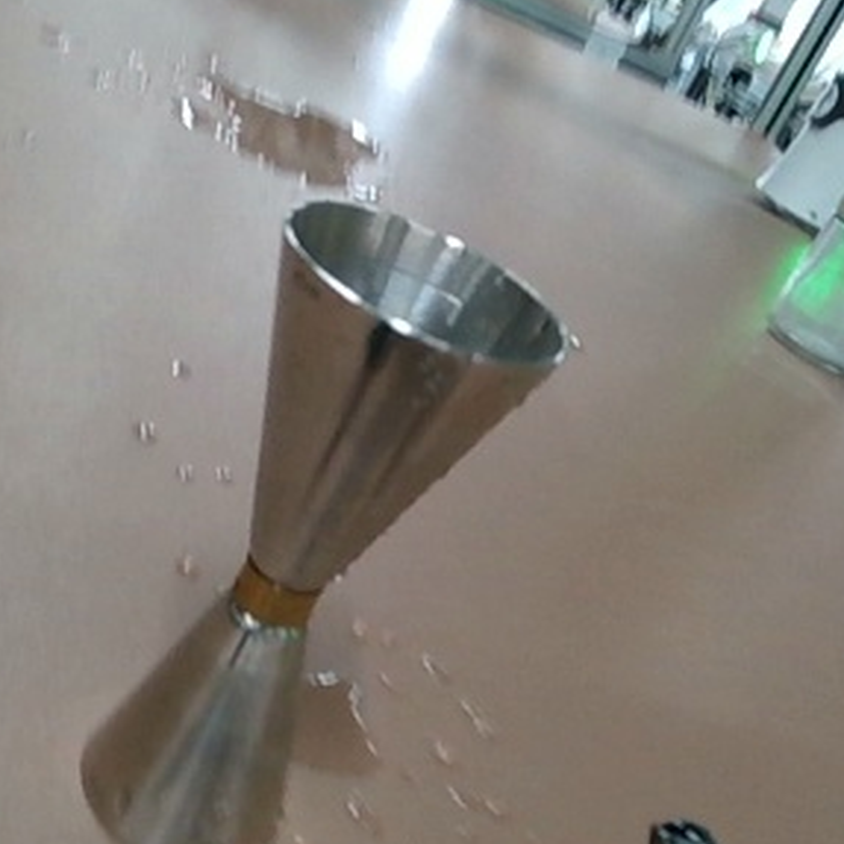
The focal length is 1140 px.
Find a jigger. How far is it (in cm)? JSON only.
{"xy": [413, 339], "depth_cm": 15.9}
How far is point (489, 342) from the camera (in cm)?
18.7
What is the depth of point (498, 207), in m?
0.73
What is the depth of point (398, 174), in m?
0.69
